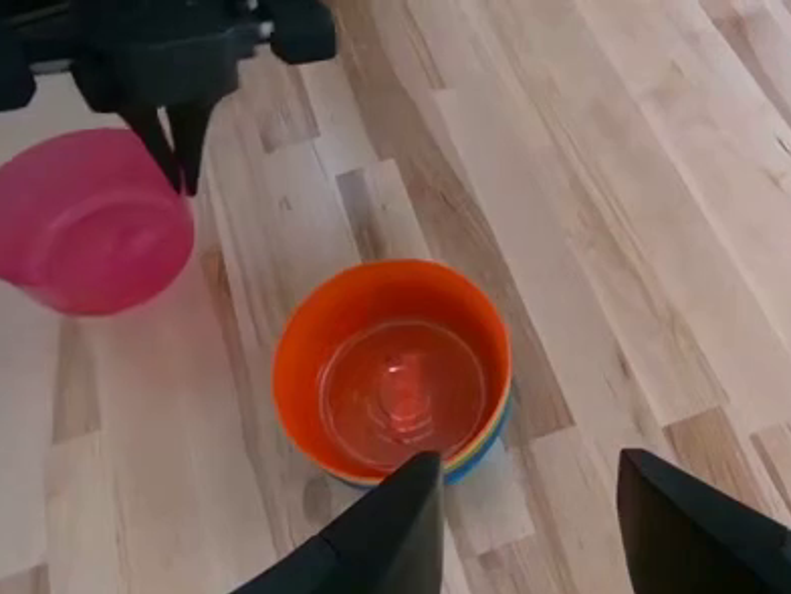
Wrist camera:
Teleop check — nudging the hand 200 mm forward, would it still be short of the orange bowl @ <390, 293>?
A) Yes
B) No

A

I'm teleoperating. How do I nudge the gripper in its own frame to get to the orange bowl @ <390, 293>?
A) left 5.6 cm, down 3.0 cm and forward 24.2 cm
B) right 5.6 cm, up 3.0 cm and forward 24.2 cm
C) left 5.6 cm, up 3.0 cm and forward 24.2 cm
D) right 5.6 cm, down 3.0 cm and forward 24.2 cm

A

